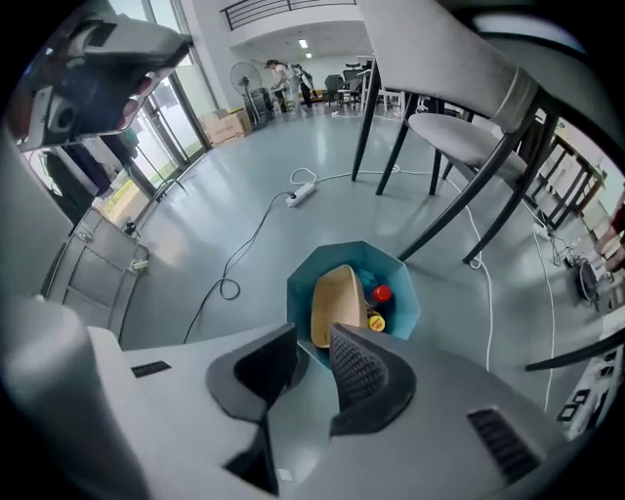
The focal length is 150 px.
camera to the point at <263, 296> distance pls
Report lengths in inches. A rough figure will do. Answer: Somewhere near 21 in.
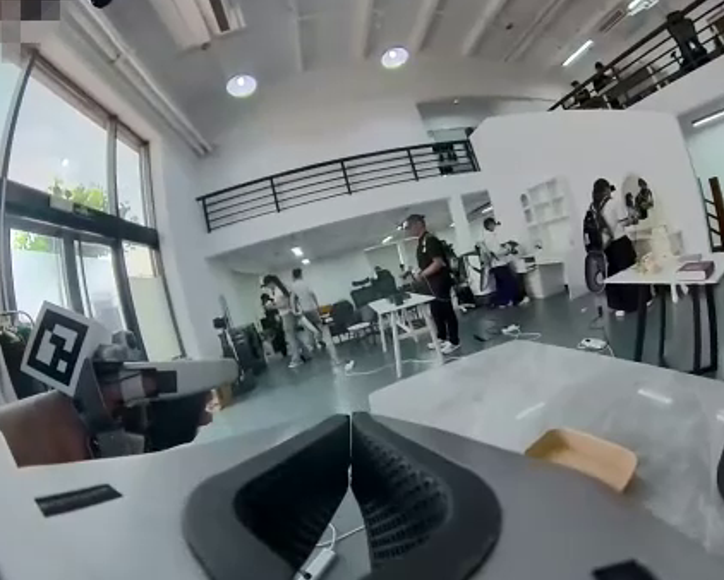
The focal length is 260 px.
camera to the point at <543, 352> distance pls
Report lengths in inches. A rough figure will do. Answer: Somewhere near 29 in.
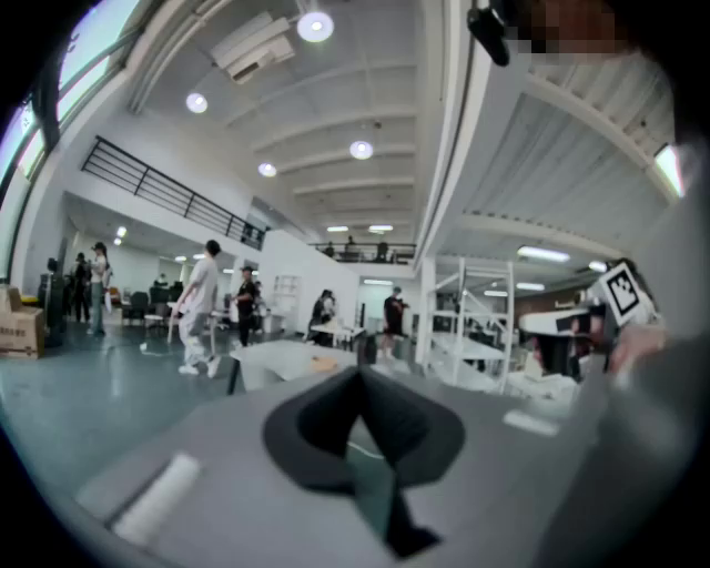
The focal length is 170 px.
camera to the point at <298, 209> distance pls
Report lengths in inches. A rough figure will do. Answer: Somewhere near 304 in.
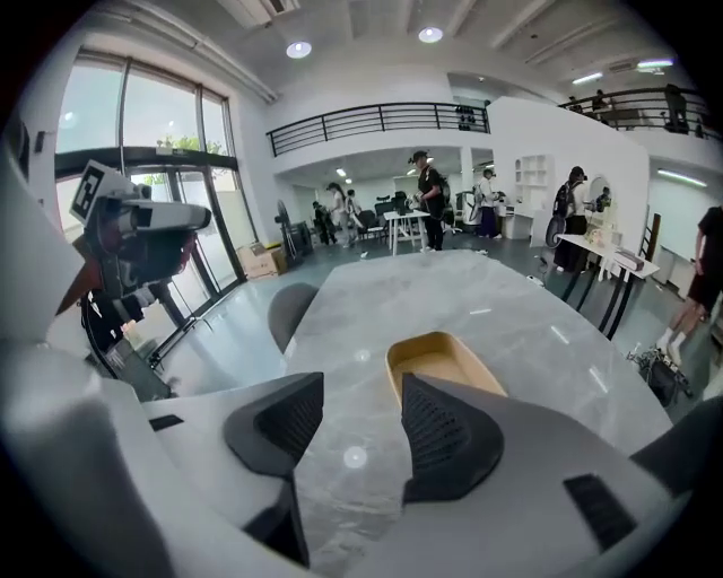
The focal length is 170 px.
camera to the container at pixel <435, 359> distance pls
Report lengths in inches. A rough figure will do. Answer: Somewhere near 10 in.
